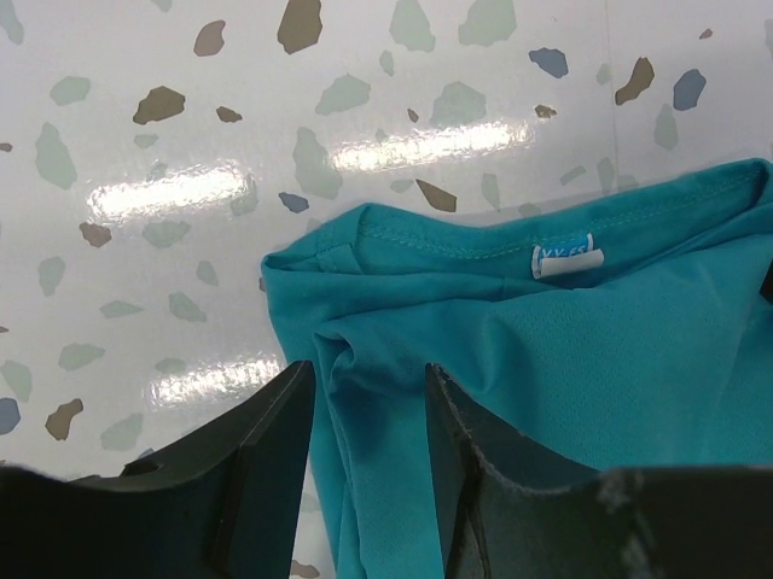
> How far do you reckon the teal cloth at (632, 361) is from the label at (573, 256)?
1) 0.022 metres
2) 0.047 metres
2)
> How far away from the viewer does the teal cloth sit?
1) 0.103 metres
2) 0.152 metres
2)
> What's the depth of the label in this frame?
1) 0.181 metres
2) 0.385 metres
1)
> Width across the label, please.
0.012 metres.
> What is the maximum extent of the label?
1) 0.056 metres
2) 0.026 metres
2)
